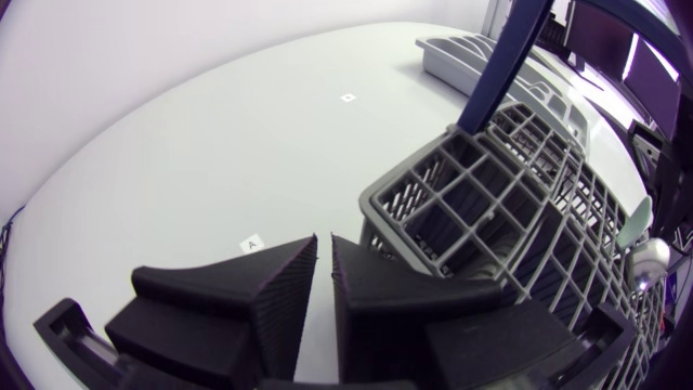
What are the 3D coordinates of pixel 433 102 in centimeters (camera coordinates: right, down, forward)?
(14.4, -11.0, 33.2)

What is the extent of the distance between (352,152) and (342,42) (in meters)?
0.334

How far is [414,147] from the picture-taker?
0.268 meters

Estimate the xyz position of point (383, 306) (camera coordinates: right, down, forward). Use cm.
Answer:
(0.9, 2.3, 4.0)

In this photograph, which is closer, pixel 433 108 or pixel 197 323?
pixel 197 323

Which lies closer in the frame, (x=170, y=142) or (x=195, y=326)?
(x=195, y=326)

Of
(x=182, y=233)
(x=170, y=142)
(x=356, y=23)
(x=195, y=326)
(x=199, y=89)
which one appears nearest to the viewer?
(x=195, y=326)

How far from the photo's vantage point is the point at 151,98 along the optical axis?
35.5 cm

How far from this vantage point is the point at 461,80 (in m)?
0.338

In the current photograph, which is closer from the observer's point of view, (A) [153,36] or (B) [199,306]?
(B) [199,306]

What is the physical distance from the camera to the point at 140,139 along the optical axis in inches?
10.90

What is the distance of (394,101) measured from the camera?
0.329 m

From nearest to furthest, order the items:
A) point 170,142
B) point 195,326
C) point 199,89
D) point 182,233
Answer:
point 195,326
point 182,233
point 170,142
point 199,89

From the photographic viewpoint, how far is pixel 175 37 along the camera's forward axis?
32.0 cm

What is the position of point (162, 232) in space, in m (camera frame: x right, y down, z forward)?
(-0.169, 0.054, 0.191)

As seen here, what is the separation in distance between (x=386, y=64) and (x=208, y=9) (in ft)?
1.145

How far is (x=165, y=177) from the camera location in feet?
0.768

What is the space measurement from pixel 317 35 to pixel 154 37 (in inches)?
14.18

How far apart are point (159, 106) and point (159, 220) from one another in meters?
0.241

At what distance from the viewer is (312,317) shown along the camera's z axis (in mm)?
156

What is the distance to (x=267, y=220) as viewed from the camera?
0.207 metres

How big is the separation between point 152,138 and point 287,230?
0.255m

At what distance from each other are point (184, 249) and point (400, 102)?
31.7 cm
